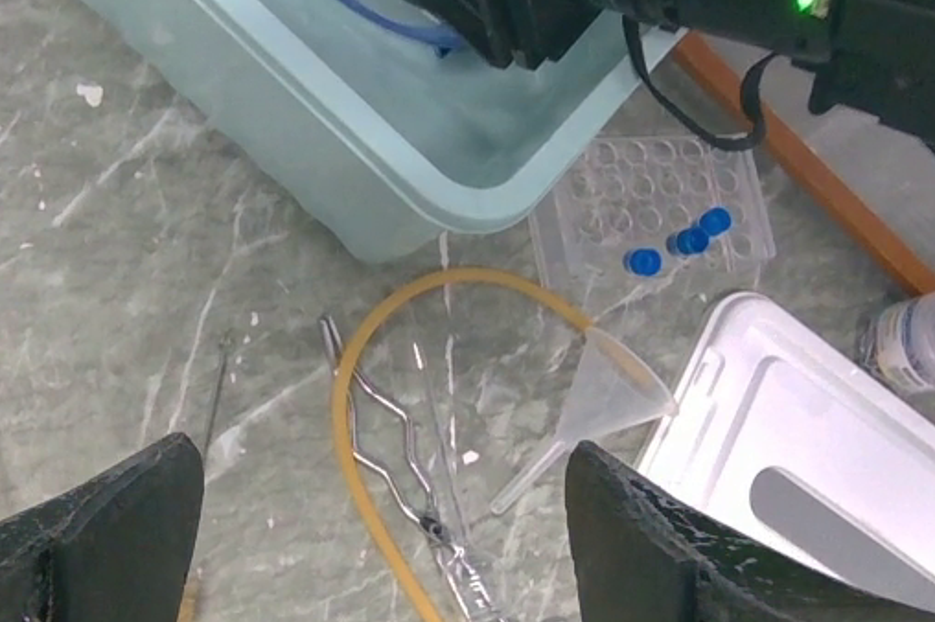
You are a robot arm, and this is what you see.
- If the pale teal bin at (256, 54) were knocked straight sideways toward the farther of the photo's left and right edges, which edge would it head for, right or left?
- Right
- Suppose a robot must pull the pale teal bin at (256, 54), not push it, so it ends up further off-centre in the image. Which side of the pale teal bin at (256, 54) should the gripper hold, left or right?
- Left
